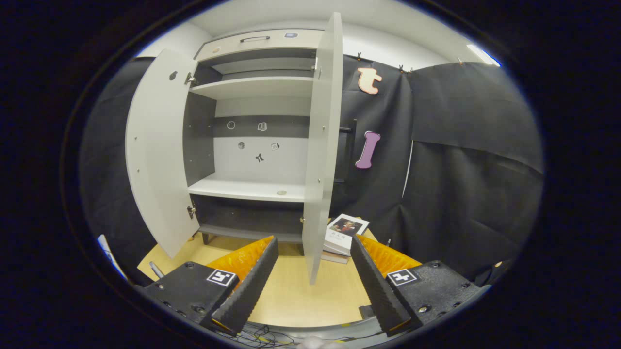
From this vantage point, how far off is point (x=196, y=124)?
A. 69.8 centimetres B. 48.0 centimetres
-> B.
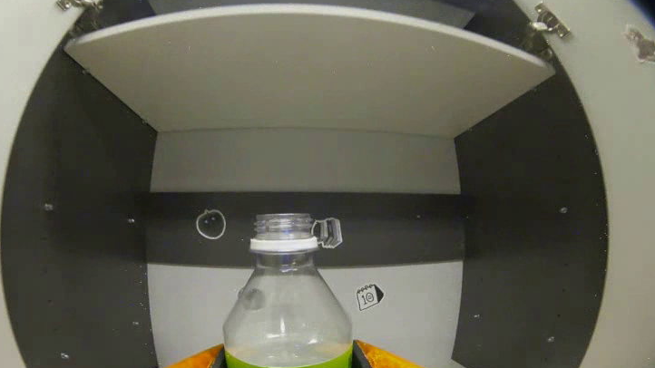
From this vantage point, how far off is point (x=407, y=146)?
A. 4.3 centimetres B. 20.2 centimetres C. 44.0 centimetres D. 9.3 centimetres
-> C.
